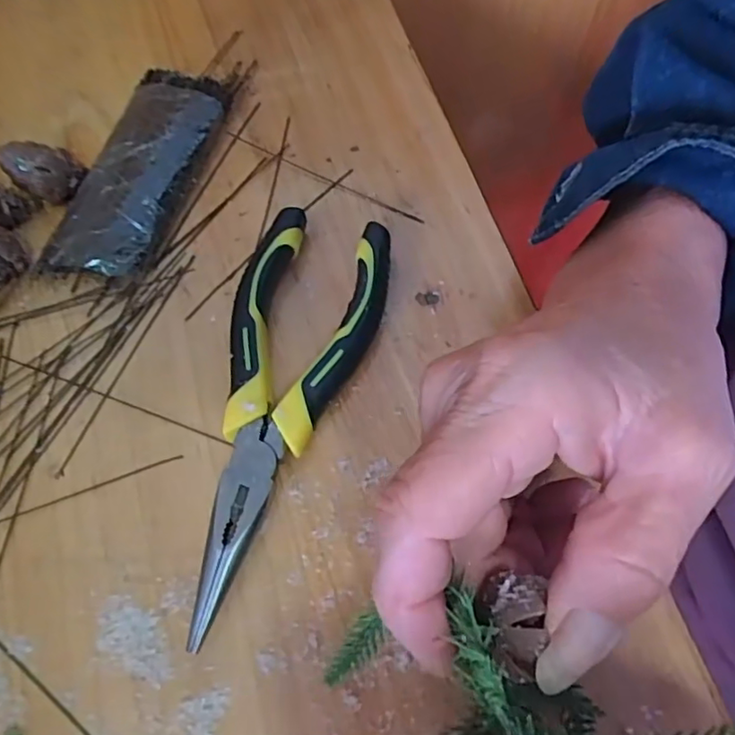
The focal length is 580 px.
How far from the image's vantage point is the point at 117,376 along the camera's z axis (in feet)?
0.738

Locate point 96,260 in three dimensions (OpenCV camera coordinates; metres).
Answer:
(-0.105, -0.041, 0.226)

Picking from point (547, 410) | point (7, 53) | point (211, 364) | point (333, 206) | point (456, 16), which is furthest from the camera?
point (456, 16)

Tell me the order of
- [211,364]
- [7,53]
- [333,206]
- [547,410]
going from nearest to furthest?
[547,410]
[211,364]
[333,206]
[7,53]

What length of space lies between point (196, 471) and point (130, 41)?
231 mm

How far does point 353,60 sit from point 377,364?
0.166m

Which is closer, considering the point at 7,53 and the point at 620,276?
the point at 620,276

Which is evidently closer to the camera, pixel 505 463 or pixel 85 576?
pixel 505 463

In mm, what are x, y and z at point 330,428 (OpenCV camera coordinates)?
(-14, 23, 218)

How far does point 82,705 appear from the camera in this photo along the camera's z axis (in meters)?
0.182

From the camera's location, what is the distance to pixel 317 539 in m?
0.202

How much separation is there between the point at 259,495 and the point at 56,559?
0.073 metres

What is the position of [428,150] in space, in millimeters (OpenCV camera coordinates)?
(28, -100, 268)

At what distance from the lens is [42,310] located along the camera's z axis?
0.775ft

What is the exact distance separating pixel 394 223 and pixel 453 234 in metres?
0.026

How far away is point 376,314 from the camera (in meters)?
0.221

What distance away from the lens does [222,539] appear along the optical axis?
0.627ft

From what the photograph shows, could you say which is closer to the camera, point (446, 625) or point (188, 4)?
point (446, 625)

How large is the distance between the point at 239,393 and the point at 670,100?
0.184 metres

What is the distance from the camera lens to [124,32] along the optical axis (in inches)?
11.91

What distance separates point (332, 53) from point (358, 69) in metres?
0.017

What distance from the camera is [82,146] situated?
273 mm

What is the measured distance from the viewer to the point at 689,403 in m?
0.135
